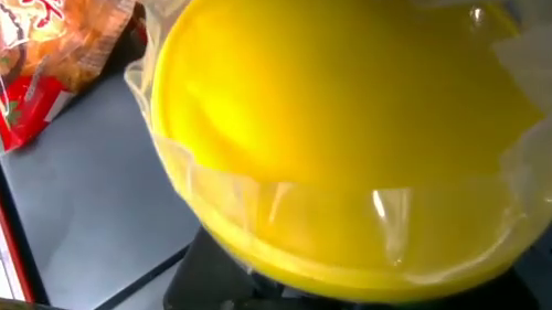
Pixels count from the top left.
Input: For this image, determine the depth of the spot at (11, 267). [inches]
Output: 10.8 inches
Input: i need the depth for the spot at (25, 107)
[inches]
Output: 12.5 inches
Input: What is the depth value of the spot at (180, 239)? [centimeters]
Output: 27.1 centimeters
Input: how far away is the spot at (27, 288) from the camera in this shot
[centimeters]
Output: 26.5 centimeters
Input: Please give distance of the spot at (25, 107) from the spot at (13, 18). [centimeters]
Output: 7.2 centimeters
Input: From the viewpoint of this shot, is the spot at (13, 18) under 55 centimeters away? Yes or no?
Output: yes
